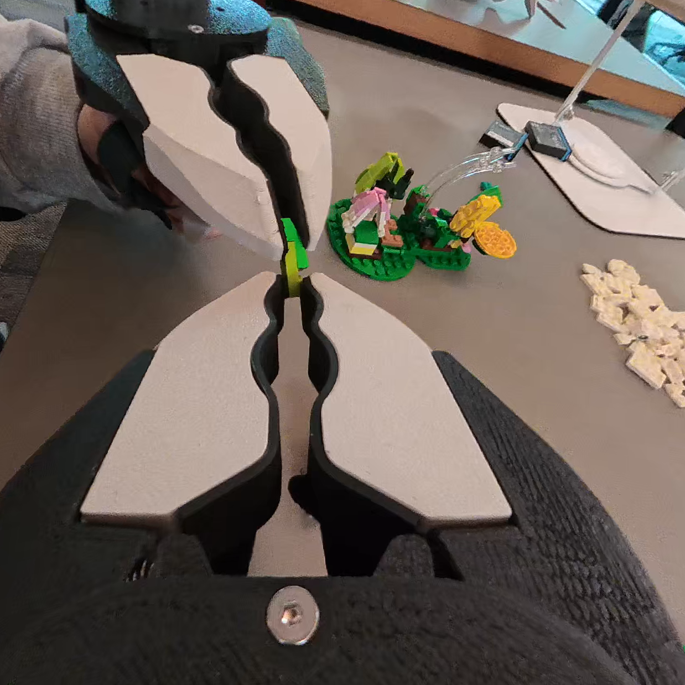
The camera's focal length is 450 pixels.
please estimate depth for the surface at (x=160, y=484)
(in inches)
2.7 inches.

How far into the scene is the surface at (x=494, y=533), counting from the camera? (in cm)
6.7 centimetres.

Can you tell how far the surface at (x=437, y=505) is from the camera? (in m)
0.069 metres.

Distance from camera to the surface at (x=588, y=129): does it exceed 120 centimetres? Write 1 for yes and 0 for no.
0

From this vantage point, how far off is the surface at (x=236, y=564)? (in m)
0.180 metres.

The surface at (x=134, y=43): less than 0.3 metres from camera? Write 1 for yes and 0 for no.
1

